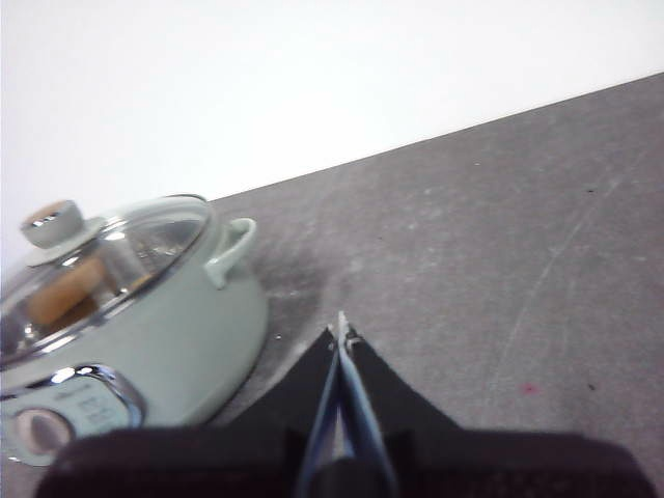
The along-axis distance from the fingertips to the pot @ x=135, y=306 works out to 0.17m.
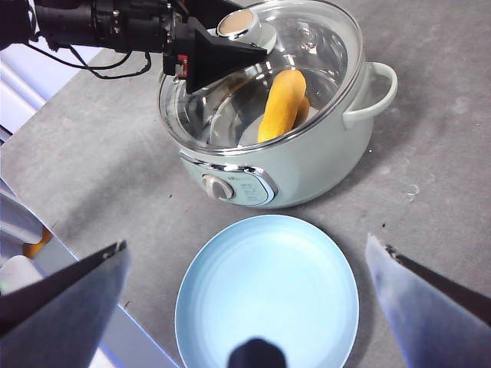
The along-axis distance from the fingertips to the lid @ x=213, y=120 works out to 0.36m.
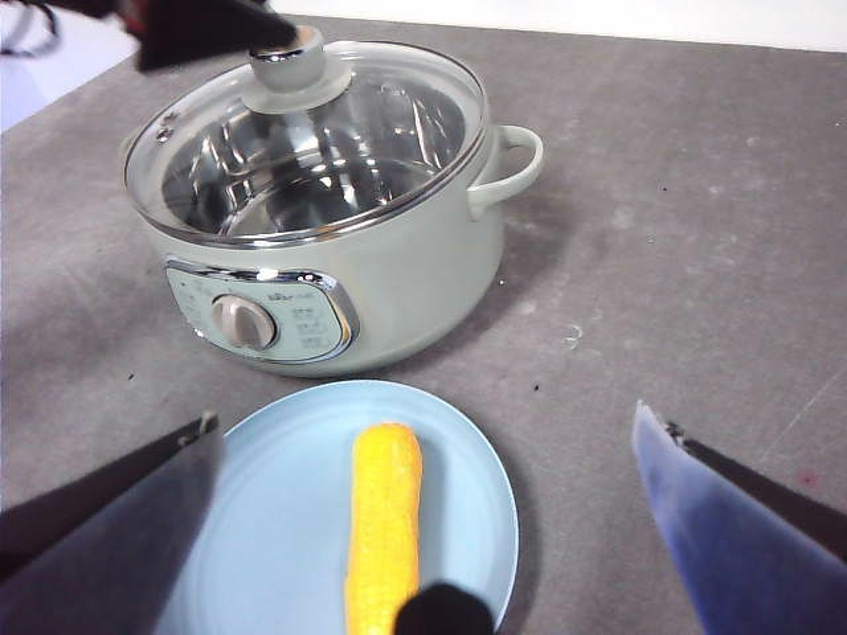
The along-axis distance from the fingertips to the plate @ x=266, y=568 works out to 0.14m.
